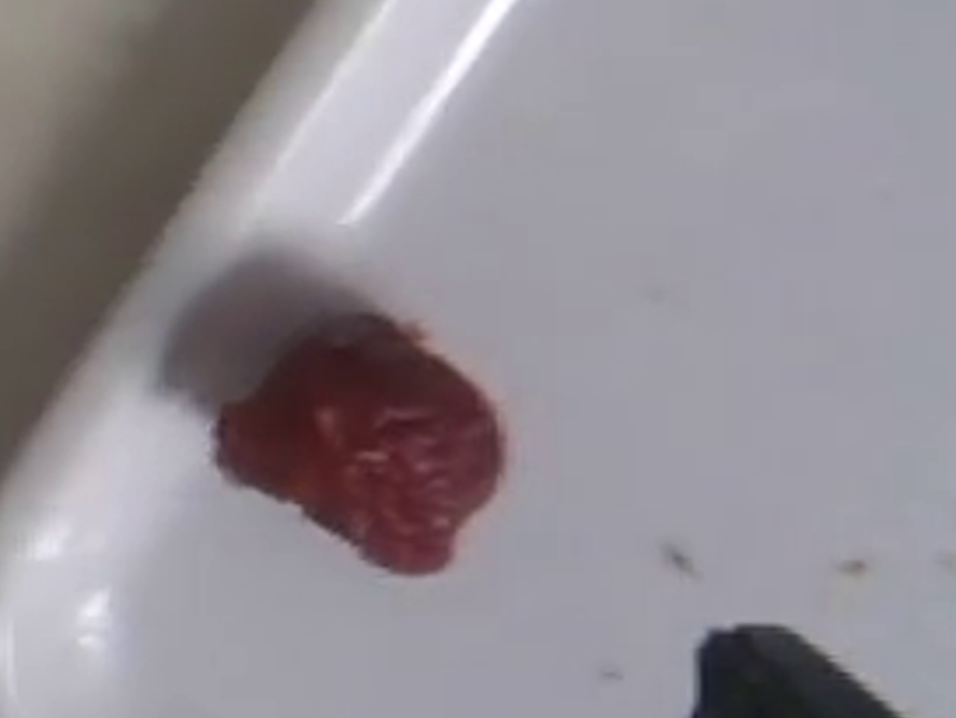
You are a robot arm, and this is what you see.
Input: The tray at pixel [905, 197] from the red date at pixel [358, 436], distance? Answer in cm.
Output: They're about 6.4 cm apart.
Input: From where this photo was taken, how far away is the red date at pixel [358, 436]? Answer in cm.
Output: The depth is 17.3 cm.
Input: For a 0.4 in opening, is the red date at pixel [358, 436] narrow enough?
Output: nope
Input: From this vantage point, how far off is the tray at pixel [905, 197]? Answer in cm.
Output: About 18.4 cm from the camera.
